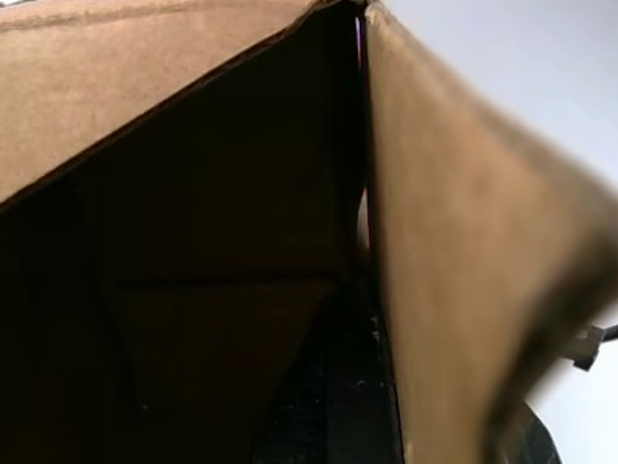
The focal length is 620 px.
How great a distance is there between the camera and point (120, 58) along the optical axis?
54 millimetres

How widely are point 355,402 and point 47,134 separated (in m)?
0.041

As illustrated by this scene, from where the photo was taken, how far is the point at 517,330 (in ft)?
0.144

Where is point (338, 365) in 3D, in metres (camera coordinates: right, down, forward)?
(0.003, 0.015, 0.071)

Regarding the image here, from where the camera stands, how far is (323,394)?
0.067 metres

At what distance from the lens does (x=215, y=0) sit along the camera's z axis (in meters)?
0.055

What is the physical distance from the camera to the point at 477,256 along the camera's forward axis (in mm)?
53

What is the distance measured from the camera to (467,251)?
2.17 inches

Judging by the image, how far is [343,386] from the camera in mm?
68

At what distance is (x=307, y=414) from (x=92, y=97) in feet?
0.126

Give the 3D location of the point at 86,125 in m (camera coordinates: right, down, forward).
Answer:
(-0.019, -0.009, 0.053)

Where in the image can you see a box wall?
[442,343]

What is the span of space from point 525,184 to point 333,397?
32 millimetres

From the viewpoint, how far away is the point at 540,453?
0.063 meters
